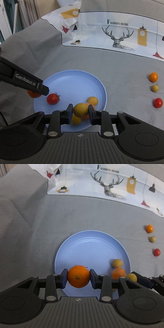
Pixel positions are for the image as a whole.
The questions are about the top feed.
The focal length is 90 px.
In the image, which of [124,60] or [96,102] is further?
[124,60]

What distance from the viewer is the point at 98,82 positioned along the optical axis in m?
0.26

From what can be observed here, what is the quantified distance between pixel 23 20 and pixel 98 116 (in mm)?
911

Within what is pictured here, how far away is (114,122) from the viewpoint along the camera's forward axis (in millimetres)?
88

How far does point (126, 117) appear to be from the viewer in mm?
79

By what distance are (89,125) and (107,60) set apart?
274mm

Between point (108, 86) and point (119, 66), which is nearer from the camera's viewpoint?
point (108, 86)

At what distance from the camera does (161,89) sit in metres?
0.25

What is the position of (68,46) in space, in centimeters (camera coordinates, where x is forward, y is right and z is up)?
(48.3, -7.5, 19.2)

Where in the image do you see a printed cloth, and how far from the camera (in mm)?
(119, 31), 466 mm

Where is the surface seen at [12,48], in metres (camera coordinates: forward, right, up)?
(0.247, -0.240, 0.120)

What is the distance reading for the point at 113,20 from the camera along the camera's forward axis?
0.44 m

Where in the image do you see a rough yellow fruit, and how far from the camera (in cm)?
[80,110], 11.8 cm

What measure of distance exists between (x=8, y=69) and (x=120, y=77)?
309mm

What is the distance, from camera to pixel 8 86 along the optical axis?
0.789ft

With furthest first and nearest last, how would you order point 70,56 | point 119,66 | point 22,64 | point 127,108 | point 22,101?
point 70,56, point 119,66, point 22,64, point 22,101, point 127,108

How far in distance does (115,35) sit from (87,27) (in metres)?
0.18

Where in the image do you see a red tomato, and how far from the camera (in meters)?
(52, 99), 0.236 meters

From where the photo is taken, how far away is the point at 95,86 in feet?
0.87

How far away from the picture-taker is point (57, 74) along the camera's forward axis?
0.30 m
